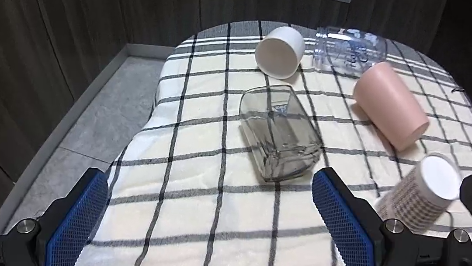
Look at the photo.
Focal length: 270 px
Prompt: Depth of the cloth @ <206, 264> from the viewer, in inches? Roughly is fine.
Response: about 8 in

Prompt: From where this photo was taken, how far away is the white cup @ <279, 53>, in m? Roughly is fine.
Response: about 0.38 m

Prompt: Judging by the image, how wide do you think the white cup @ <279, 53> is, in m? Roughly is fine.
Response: about 0.07 m

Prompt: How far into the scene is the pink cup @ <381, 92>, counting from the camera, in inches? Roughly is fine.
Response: about 12 in

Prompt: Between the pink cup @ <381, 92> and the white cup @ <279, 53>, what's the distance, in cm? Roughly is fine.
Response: about 16 cm

